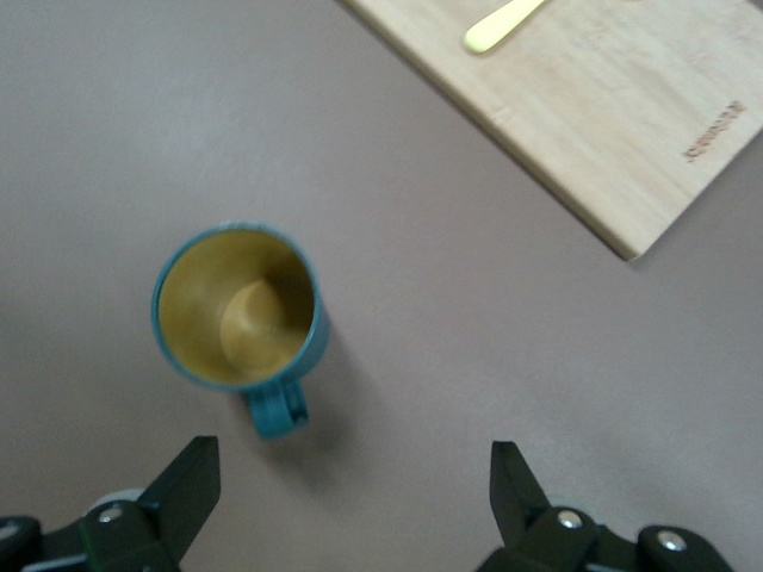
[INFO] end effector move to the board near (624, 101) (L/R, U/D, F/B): right 19.3 cm / up 19.0 cm / forward 20.5 cm
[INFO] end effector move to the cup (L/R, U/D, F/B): left 8.9 cm / up 2.8 cm / forward 15.6 cm
